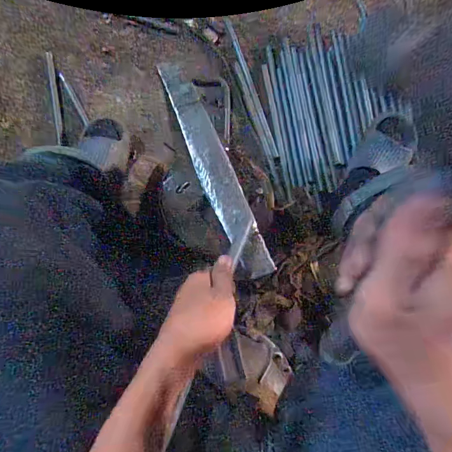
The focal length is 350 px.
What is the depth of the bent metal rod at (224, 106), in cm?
81.3
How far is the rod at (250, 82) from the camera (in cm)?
81.2
